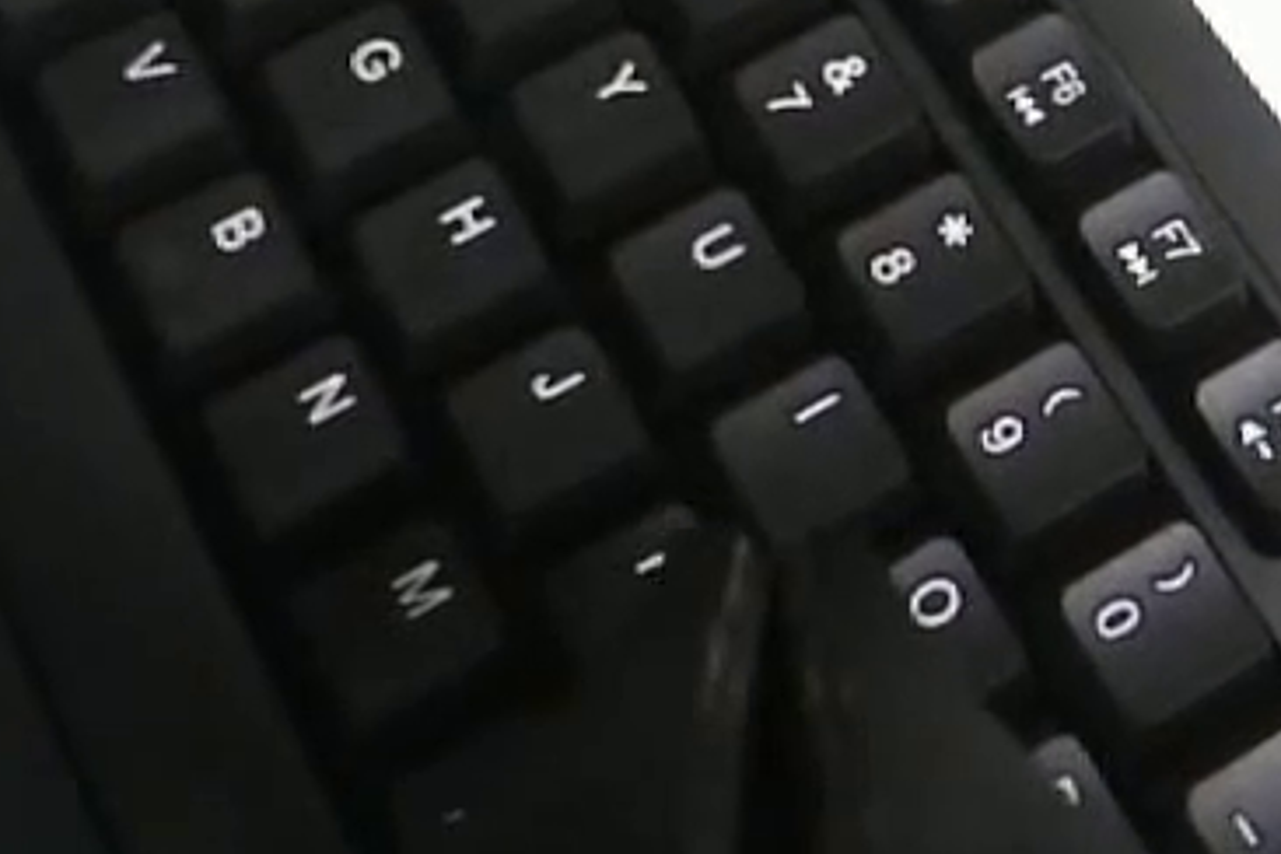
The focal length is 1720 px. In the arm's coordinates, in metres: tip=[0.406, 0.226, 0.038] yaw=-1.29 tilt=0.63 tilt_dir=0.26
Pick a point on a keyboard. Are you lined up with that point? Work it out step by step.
Keyboard: at (386, 61)
Going straight down, the gripper lands at: (753, 747)
Gap right in the image ~ -0.035 m
Gap up in the image ~ 0.062 m
Image right, in the arm's axes = (cos(yaw), sin(yaw)) = (cos(-1.29), sin(-1.29)) = (0.277, -0.961)
Image up, in the arm's axes = (-sin(yaw), cos(yaw)) = (0.961, 0.277)
Move = gap right * image right + gap up * image up = -0.035 * (0.277, -0.961) + 0.062 * (0.961, 0.277) = (0.050, 0.051) m
Goal = tip + move = (0.406, 0.226) + (0.050, 0.051) = (0.456, 0.277) m
Distance to move = sqrt(0.050**2 + 0.051**2) = 0.071 m
Lined up (within 0.02 m)? 0.071 >= 0.02, so no
